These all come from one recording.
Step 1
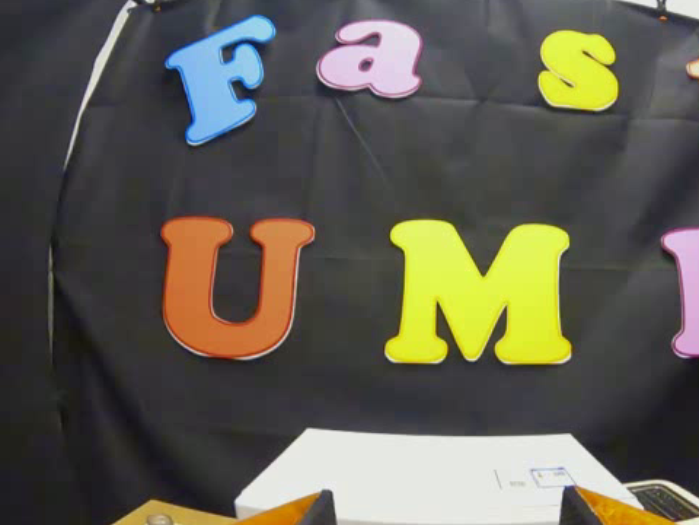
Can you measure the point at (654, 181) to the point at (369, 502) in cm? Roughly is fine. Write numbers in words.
eighty-eight centimetres

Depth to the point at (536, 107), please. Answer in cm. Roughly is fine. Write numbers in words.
ninety centimetres

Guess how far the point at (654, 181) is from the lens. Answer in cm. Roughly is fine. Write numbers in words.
eighty-two centimetres

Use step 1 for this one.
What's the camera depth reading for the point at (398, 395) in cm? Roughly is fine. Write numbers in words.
eighty-three centimetres

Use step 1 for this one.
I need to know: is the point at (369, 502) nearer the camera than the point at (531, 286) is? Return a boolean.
true

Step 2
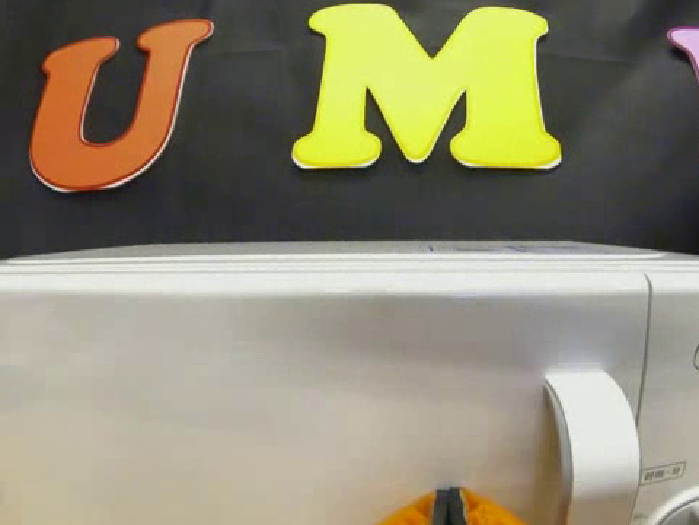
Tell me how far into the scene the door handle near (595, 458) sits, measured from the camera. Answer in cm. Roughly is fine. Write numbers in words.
ten centimetres

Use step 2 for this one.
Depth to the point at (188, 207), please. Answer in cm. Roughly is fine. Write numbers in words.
sixty centimetres

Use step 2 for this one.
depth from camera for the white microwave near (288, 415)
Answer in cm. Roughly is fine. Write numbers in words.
thirteen centimetres

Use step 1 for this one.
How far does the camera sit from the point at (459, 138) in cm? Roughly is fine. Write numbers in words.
ninety-one centimetres

